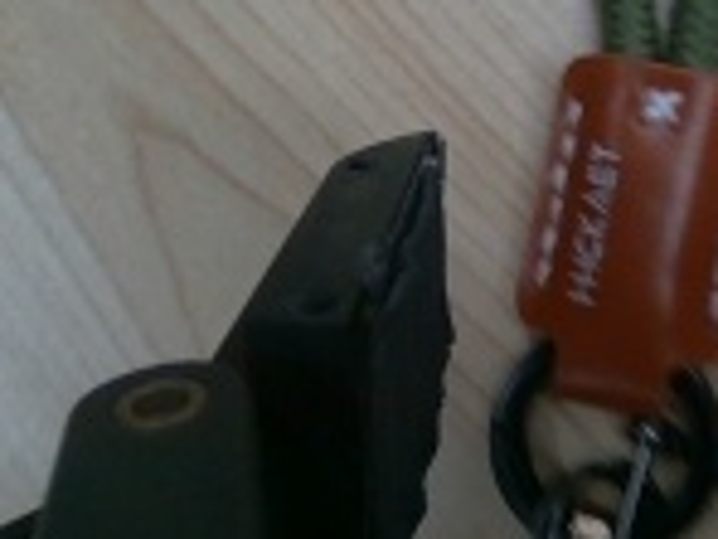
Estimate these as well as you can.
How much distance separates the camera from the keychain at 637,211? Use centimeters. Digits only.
11.4
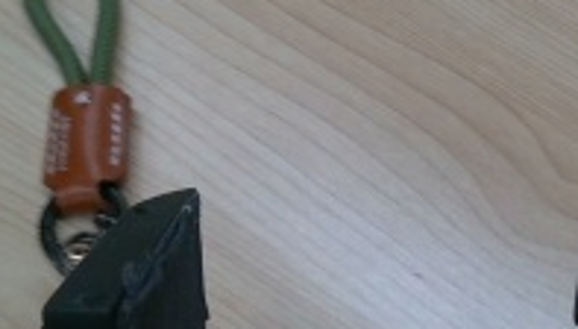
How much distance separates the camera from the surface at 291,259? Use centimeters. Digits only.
19.0
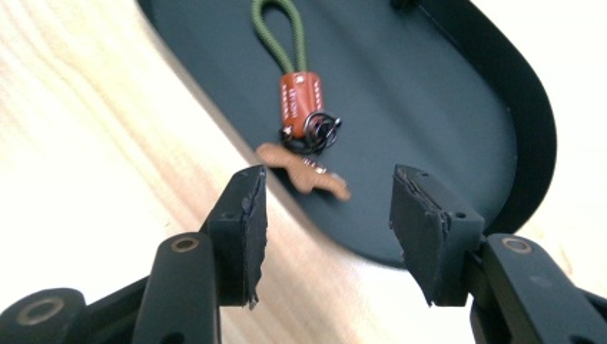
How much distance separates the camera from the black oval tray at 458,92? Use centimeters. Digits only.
20.2
